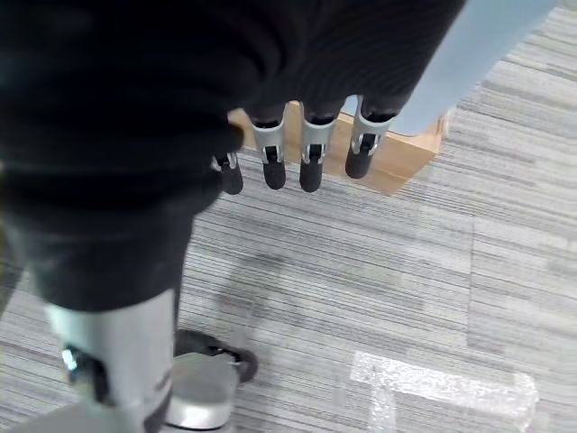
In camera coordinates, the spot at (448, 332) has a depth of 570 mm.
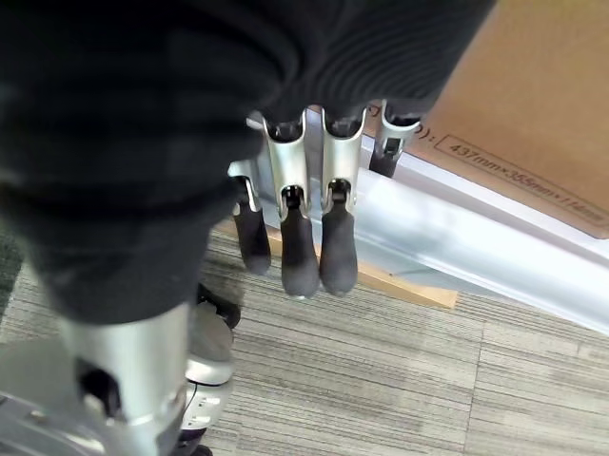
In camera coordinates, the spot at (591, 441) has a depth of 625 mm.
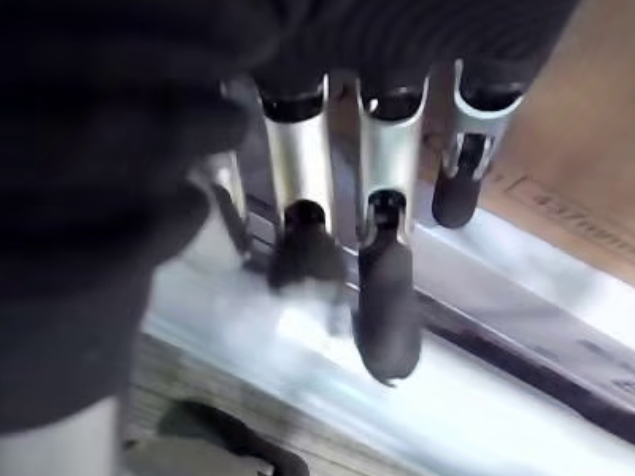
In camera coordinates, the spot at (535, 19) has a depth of 77 mm.
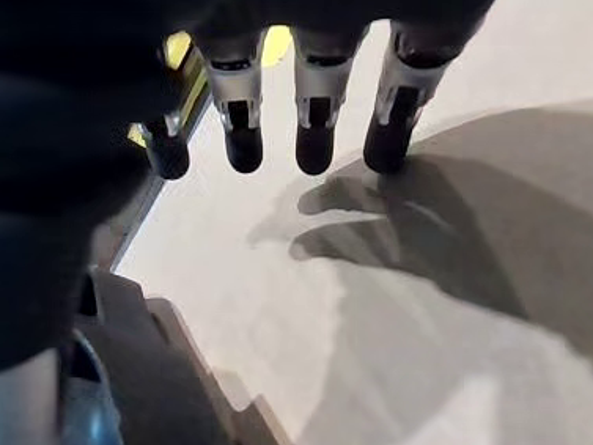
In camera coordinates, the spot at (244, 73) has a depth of 133 mm.
